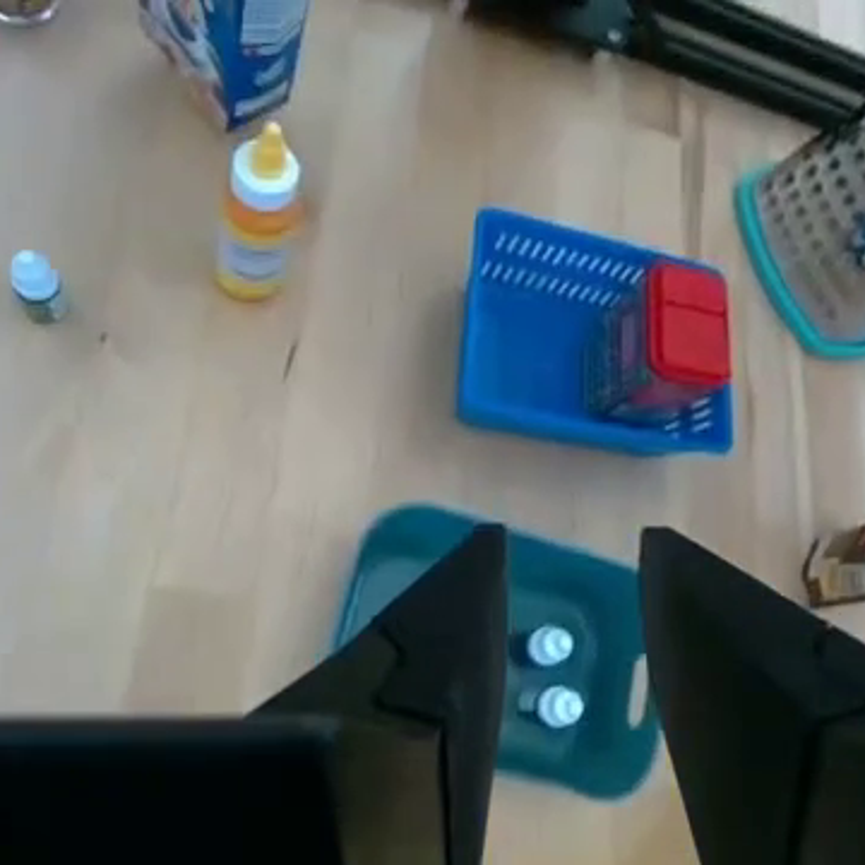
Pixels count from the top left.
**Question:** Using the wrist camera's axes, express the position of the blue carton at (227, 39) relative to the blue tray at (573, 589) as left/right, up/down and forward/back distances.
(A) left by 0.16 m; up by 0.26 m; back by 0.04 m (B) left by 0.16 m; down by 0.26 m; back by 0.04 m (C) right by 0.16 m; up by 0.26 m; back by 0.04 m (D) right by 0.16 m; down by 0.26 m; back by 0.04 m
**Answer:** A

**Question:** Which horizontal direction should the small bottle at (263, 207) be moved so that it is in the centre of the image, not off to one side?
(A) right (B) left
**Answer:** A

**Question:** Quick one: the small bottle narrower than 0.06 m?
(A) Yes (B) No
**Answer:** A

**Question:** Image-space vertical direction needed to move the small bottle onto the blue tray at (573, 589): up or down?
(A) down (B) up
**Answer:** A

